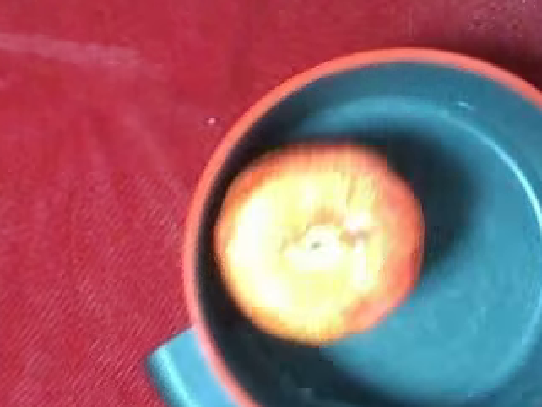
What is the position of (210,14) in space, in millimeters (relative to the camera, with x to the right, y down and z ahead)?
(-25, -76, 416)

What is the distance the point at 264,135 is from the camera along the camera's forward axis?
389 mm

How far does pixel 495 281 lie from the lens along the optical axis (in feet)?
1.359

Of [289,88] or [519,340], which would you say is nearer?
[289,88]

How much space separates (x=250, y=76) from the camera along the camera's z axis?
1.363 ft

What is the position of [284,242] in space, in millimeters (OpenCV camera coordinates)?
(5, 13, 350)

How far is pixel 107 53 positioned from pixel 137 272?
90mm

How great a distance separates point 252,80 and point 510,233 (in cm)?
11.8

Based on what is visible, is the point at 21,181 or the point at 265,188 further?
the point at 21,181

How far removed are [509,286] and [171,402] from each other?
145 millimetres

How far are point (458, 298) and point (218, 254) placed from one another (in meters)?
0.105

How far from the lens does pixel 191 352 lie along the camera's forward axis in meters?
0.353

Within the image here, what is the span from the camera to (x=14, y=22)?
41.7 centimetres

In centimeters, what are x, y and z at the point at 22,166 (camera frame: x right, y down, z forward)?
(-10.2, -1.6, 41.8)

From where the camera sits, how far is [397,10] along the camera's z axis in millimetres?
414

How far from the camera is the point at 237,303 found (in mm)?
375

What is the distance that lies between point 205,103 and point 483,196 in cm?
11.6

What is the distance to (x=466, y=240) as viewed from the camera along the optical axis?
41.5 centimetres

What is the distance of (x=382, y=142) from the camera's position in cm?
41.5

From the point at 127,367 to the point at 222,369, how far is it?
0.260 ft

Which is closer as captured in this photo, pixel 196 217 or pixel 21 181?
pixel 196 217
